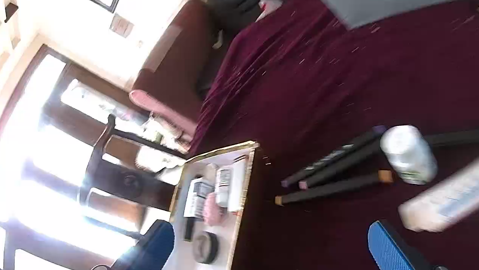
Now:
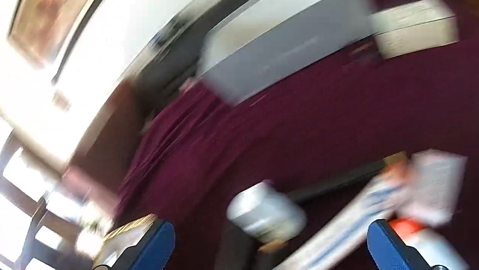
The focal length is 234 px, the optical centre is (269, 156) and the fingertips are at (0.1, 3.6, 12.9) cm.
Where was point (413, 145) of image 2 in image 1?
out of view
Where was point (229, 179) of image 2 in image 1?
[351, 107]
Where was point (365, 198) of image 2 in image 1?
out of view
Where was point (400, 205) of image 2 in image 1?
out of view
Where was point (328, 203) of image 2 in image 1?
[459, 153]
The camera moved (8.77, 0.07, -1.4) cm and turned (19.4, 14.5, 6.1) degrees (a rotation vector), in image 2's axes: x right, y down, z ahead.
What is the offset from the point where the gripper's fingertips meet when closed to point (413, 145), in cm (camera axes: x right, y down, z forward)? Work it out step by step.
In image 1: out of view, so can't triangulate
Depth ~ 19.2 cm
Right of the camera ~ 13.7 cm
Down from the camera ~ -1.0 cm
Offset = (right, down, depth) - fingertips = (13.7, -1.0, 19.2) - (0.1, 3.6, 12.9) = (13.6, -4.6, 6.3) cm
Would closing now pinch that exact spot? no
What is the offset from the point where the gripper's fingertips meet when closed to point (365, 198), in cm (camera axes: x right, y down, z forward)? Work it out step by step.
In image 1: out of view, so can't triangulate
Depth ~ 17.8 cm
Right of the camera ~ 7.9 cm
Down from the camera ~ 3.5 cm
Offset = (right, down, depth) - fingertips = (7.9, 3.5, 17.8) - (0.1, 3.6, 12.9) = (7.8, -0.1, 4.9) cm
Would closing now pinch that exact spot? no
